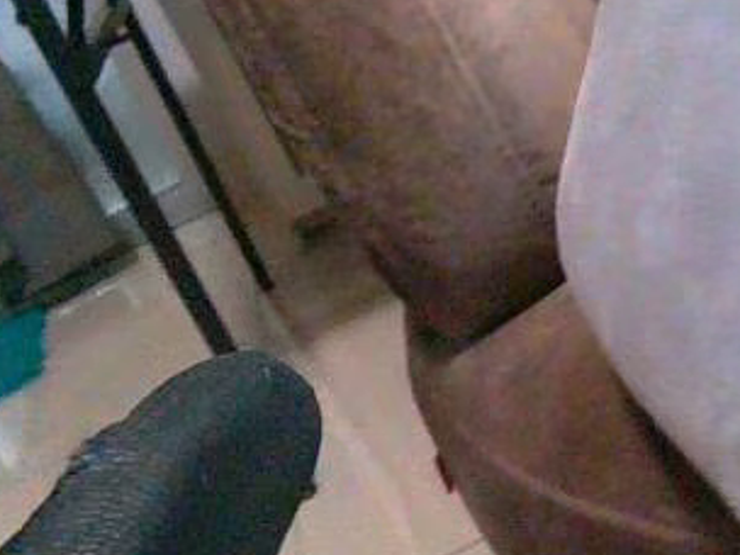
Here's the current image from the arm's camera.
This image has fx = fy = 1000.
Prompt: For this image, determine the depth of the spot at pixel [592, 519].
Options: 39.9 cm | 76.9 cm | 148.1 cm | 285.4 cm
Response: 39.9 cm

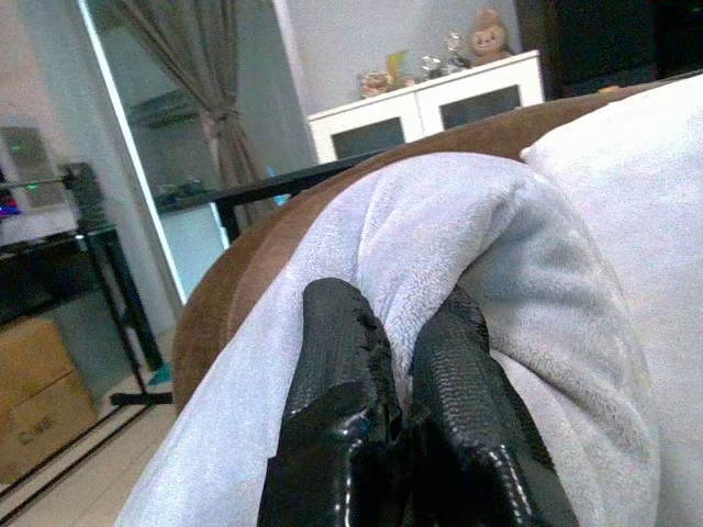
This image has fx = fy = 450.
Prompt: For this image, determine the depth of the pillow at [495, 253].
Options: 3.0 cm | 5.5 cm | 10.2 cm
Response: 10.2 cm

